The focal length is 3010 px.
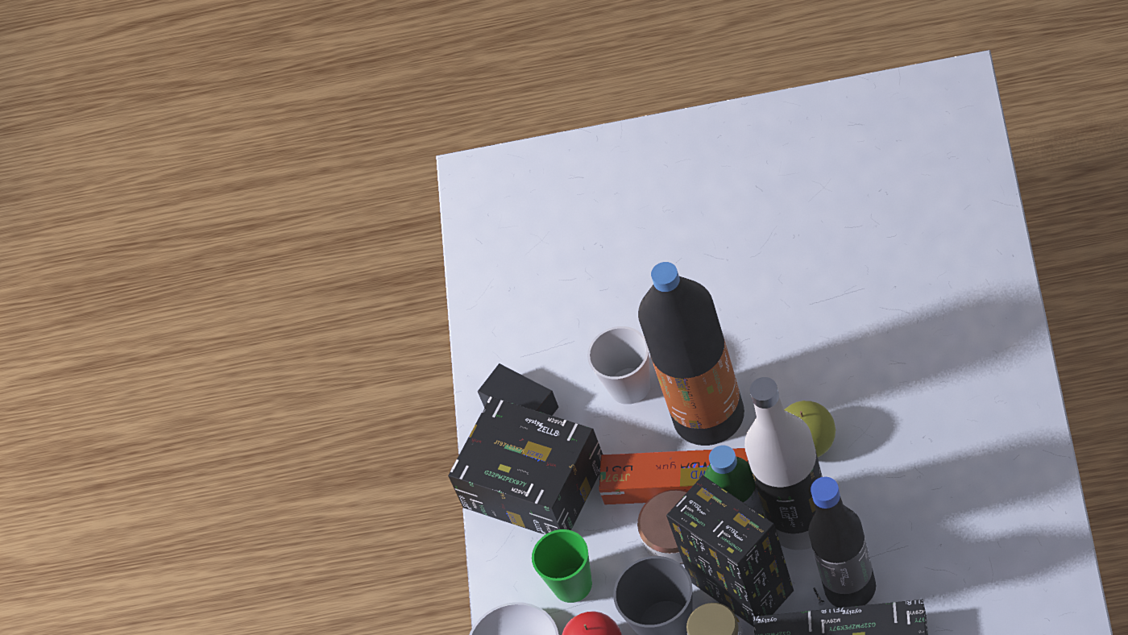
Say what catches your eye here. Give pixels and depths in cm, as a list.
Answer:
- bottle (839, 548): 333.3 cm

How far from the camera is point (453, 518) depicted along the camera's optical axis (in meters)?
4.413

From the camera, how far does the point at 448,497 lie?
4434 millimetres

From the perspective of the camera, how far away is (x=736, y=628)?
10.963 ft

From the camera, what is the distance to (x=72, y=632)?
443.9cm

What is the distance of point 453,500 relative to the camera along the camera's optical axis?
443.0 cm

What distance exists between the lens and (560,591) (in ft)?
11.465

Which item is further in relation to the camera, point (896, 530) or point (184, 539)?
point (184, 539)

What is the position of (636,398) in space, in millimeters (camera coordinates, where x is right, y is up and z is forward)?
(88, -98, 3651)

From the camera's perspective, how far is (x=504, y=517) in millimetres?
3595

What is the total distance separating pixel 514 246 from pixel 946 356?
0.580m

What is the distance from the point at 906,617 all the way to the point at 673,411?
0.386 metres

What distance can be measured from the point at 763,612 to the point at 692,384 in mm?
276

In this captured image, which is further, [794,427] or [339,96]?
[339,96]

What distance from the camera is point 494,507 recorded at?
11.752 ft

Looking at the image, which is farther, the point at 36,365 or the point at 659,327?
the point at 36,365

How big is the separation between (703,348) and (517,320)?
387 millimetres

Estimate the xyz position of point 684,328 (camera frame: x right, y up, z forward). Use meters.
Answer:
(0.136, -0.012, 3.407)
